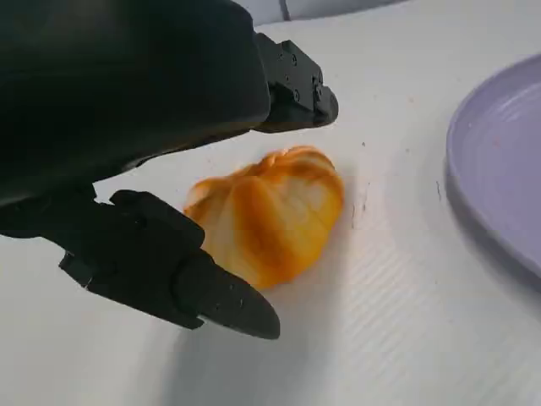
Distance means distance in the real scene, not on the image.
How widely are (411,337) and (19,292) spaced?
295 millimetres

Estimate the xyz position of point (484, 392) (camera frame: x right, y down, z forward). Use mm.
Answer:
(92, 83, 144)

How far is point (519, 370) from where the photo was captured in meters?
0.146

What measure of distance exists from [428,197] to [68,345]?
0.853 ft

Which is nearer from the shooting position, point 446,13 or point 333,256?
point 333,256

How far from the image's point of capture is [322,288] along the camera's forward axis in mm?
198

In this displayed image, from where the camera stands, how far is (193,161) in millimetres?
322

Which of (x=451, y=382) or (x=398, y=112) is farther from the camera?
(x=398, y=112)

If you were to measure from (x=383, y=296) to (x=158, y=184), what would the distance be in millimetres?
223

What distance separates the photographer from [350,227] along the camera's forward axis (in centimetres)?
22.3

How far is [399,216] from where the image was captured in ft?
0.712

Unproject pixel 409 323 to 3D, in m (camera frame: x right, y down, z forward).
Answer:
(0.070, 0.062, 0.171)

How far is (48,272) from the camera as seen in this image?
27.4cm

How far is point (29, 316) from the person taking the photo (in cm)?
24.7

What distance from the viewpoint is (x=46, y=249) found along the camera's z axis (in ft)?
0.968

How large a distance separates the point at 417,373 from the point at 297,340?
6.1 cm

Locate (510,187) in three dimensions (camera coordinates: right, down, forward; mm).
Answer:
(143, -10, 201)

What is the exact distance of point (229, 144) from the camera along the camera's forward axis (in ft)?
1.064

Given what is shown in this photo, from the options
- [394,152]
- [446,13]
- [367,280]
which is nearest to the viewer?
[367,280]

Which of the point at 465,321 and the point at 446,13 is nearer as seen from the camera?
the point at 465,321

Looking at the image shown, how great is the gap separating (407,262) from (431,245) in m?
0.018

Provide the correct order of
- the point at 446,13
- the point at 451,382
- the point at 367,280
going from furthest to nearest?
the point at 446,13
the point at 367,280
the point at 451,382

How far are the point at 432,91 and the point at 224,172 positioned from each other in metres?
0.197
